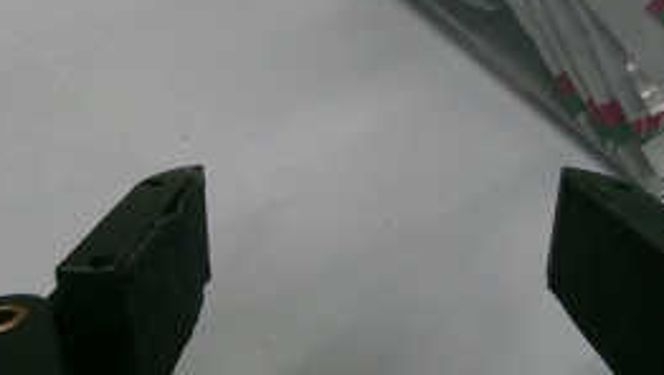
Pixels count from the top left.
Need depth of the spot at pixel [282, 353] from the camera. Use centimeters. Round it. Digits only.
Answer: 13
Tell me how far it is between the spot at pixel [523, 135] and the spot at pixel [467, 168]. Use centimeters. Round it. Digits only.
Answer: 2
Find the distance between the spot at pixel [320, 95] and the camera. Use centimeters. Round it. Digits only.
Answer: 18
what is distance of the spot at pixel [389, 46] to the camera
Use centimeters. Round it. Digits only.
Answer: 19
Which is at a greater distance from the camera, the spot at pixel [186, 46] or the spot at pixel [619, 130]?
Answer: spot at pixel [186, 46]
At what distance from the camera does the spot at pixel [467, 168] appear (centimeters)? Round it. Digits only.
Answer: 17
